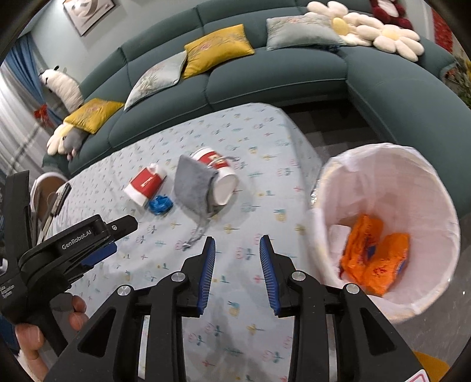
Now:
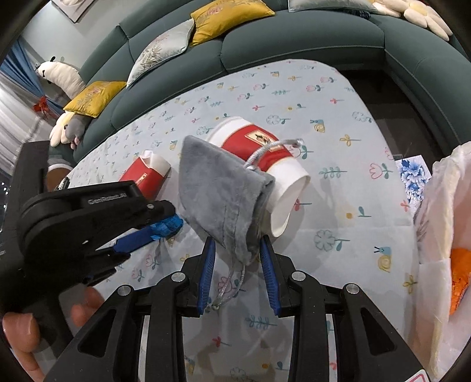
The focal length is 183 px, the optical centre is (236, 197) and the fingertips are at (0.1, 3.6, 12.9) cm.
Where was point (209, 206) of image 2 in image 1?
[190, 188]
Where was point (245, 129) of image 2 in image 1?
[209, 153]
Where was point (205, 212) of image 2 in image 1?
[188, 192]
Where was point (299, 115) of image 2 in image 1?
[244, 144]
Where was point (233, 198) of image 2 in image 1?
[202, 180]
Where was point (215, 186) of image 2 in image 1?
[194, 178]
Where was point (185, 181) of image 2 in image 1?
[179, 178]
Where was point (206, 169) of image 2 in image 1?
[190, 171]
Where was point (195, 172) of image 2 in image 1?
[185, 173]
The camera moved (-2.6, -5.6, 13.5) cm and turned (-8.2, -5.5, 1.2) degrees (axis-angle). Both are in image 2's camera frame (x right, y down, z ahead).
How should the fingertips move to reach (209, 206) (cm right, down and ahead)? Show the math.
In image 1: (190, 188)
Lens distortion: small
Without the rotation = (190, 188) rotated by (8.2, 5.5, -1.2) degrees = (207, 163)
Disparity in y = 163 - 206 = -43 px
Pixels from centre = 163 - 197 = -34 px
Depth = (focal length × move down - pixels from centre × move ahead) / disparity = (183 × (-5.6) - (-34) × 13.5) / (-43) = (-1024.8 - (-459)) / (-43) = -565.8 / (-43) = 13.2 cm
Right of the camera = (x - centre x) × depth / focal length = (209 - 236) × 13.2 / 183 = -1.9 cm
Down from the camera = (y - centre y) × depth / focal length = (206 - 197) × 13.2 / 183 = 0.6 cm
From the fingertips = (right, down, depth) - fingertips = (-1.9, 0.6, 13.2) - (0.1, 3.6, 12.9) = (-2.0, -3.0, 0.3) cm
Between the fingers? no
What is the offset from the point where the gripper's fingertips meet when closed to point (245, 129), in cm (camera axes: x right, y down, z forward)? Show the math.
In image 1: (209, 153)
Lens distortion: too large to triangulate
Depth by eye ≈ 13.6 cm
Right of the camera ≈ 0.7 cm
Down from the camera ≈ -5.3 cm
From the fingertips = (right, down, depth) - fingertips = (0.7, -5.3, 13.6) - (0.1, 3.6, 12.9) = (0.6, -8.9, 0.7) cm
Between the fingers? no
